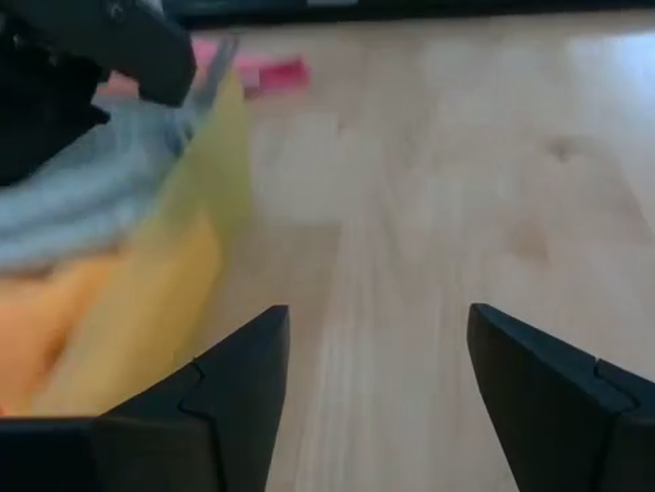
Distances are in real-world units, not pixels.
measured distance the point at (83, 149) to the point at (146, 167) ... 1.0 in
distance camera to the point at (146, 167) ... 6.1 in
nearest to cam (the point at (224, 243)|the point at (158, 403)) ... The point at (158, 403)
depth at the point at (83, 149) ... 6.2 in
